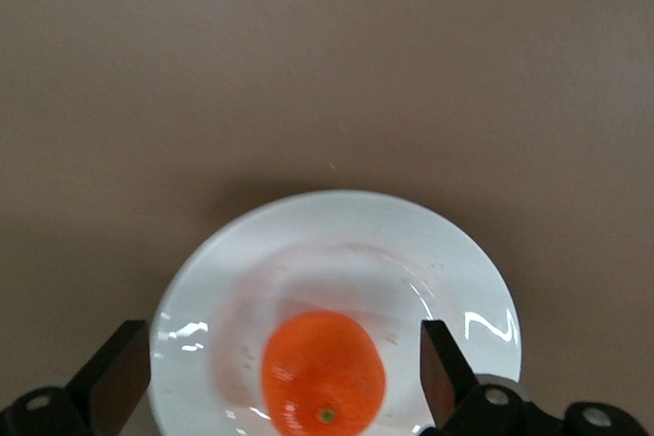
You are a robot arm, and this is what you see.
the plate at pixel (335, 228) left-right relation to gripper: right
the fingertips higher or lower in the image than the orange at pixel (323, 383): higher
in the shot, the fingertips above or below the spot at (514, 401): above
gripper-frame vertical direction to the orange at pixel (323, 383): down
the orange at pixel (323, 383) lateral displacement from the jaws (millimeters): right by 15
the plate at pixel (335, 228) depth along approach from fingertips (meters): 0.113
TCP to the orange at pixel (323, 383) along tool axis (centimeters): 7.5
